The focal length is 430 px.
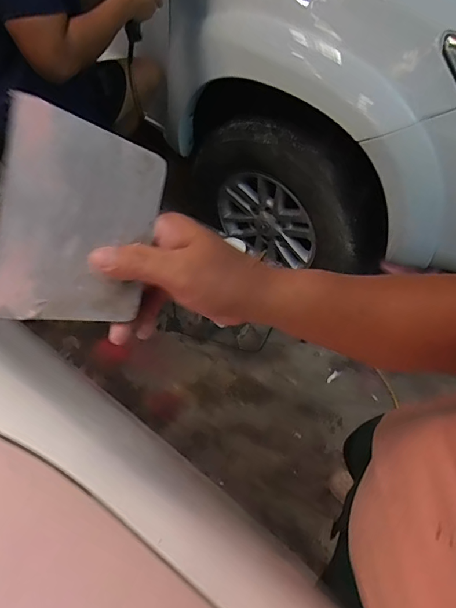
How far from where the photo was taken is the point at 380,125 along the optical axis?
1.179 metres

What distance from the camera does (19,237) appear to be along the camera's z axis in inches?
11.48

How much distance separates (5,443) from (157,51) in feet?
4.692

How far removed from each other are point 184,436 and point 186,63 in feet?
4.256

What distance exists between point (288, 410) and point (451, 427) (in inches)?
52.90

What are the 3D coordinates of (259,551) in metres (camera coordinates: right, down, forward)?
(0.041, 0.317, 0.557)

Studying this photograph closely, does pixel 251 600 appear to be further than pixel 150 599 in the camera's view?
Yes

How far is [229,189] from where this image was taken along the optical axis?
175.7cm

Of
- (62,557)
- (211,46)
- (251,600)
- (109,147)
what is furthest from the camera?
(211,46)

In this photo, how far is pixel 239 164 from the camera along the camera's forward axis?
1.607m

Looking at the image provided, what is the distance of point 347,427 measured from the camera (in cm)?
164.0

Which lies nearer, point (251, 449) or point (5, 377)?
point (5, 377)

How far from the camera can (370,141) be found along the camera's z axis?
3.993ft

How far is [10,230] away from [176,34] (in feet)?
4.429

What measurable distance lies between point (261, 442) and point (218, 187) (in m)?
1.025

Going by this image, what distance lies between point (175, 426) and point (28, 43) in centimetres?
123.5

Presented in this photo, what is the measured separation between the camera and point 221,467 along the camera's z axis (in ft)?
4.991

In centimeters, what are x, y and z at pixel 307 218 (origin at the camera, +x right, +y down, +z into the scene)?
(29.8, -32.1, 158.2)

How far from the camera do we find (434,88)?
3.610 feet

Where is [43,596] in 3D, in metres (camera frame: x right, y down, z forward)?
(-0.140, 0.222, 0.338)

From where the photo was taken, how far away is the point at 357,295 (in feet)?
1.152

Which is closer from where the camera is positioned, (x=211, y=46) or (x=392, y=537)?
(x=392, y=537)

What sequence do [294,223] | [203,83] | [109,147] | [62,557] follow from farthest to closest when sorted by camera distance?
[294,223]
[203,83]
[62,557]
[109,147]
